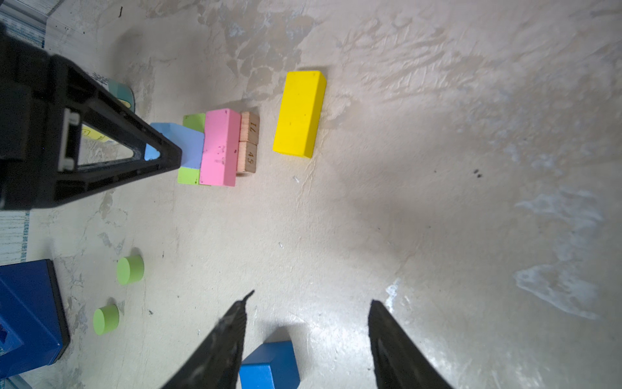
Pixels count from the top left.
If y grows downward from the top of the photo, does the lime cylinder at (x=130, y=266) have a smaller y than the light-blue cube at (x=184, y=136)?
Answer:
no
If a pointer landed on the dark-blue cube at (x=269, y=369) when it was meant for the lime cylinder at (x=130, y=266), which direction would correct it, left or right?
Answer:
left
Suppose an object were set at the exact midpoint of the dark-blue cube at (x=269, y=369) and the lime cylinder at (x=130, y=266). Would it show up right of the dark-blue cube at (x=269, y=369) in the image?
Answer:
no
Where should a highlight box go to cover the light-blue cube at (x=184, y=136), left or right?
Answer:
left
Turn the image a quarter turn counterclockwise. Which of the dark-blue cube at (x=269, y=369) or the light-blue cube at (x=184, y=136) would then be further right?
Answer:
the dark-blue cube
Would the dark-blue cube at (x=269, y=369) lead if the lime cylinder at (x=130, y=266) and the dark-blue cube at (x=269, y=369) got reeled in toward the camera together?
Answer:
yes
